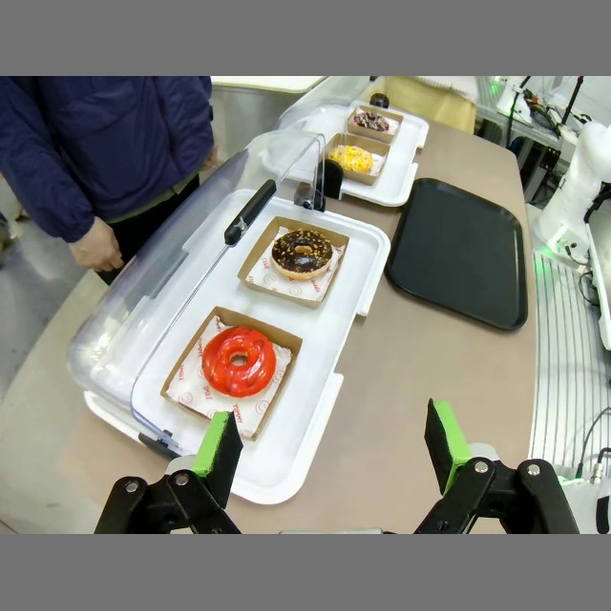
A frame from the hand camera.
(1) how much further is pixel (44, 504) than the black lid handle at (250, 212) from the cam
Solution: Approximately 0.647 m
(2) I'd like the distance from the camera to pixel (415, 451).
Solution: Approximately 0.396 m
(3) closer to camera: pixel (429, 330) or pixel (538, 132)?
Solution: Pixel (429, 330)
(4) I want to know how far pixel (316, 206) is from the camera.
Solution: Approximately 0.570 m
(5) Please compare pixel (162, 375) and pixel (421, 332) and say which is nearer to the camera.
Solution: Pixel (162, 375)
